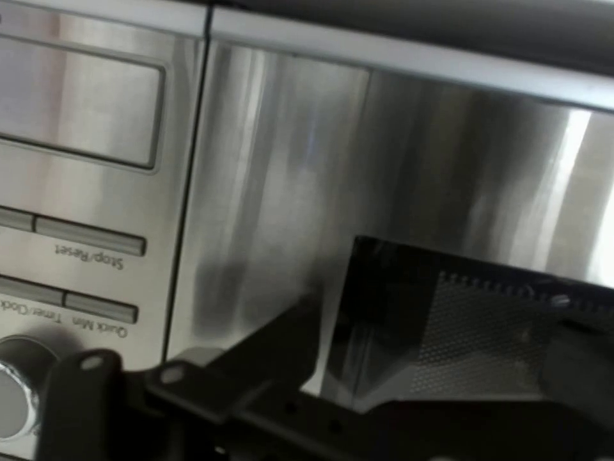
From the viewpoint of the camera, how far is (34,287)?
145 mm

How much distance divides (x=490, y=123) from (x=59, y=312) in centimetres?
13.8

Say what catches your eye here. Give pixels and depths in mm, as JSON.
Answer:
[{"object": "control strip", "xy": [52, 255], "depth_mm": 143}]

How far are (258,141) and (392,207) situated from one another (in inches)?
1.61

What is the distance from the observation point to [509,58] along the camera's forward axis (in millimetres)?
119

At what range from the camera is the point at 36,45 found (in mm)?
131

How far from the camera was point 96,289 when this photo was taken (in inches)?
5.65

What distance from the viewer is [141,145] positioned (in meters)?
0.133

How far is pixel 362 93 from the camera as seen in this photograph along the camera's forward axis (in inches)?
4.84

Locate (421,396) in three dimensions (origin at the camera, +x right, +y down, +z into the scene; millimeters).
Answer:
(35, 51, 143)

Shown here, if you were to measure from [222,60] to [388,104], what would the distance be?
4.5cm

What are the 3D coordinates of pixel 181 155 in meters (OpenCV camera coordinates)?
(-0.035, -0.021, 0.132)

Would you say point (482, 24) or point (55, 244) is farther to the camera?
point (55, 244)

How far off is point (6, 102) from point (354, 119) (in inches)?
3.88

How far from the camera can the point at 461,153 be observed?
125mm

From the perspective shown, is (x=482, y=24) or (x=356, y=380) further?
(x=356, y=380)

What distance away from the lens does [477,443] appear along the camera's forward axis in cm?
8.1
